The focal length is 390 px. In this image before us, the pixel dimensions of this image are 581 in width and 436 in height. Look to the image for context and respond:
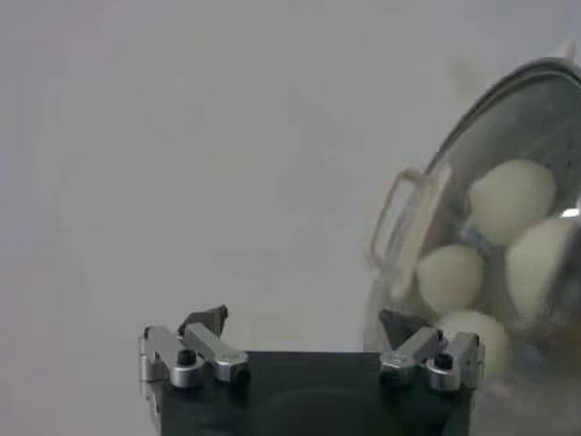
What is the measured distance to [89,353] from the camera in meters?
0.63

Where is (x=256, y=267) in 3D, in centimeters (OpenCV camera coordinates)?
(-5.8, 8.2, 65.4)

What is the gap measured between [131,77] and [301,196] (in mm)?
361

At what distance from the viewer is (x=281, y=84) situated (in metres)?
0.69

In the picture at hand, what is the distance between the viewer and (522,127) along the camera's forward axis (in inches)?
13.98

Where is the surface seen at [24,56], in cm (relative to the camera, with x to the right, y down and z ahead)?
(-46.1, -27.9, 66.6)

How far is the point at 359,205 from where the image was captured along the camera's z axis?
26.48 inches

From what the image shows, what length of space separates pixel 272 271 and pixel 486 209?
380 mm

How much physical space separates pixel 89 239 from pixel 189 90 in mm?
307

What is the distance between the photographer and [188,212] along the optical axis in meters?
0.66

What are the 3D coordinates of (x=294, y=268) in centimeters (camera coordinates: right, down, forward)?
(0.6, 8.4, 65.6)

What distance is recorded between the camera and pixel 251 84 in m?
0.69

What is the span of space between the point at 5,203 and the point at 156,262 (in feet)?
0.90

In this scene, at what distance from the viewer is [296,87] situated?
69.0cm

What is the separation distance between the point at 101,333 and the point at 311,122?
49.9 cm

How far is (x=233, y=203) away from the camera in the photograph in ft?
2.18

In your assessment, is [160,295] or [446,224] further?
[160,295]

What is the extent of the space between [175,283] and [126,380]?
172 mm

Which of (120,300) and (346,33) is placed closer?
(120,300)

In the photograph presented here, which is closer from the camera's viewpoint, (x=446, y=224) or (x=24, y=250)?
(x=446, y=224)

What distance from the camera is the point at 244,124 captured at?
0.68 metres
